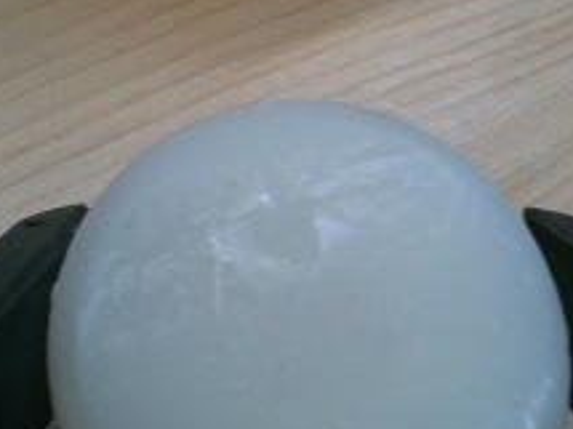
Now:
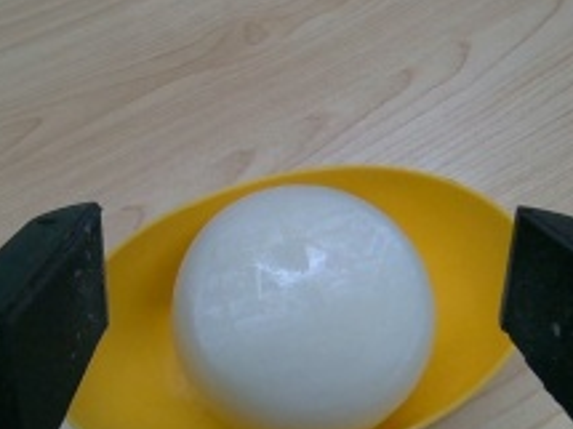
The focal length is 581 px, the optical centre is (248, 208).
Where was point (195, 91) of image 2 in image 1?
out of view
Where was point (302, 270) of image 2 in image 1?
moved
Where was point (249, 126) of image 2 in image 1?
out of view
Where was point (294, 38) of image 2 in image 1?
out of view
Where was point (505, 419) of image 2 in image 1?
out of view
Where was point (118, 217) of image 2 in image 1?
out of view
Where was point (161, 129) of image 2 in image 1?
out of view
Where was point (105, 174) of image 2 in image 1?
out of view
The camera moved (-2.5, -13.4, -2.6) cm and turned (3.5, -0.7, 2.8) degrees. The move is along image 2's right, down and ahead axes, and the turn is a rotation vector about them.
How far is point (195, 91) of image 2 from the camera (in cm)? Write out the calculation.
Same point in image 1: out of view, so can't triangulate
Estimated depth: about 25.4 cm
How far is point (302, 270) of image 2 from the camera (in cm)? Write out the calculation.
Same point in image 1: it moved, so can't triangulate
Estimated depth: about 13.9 cm
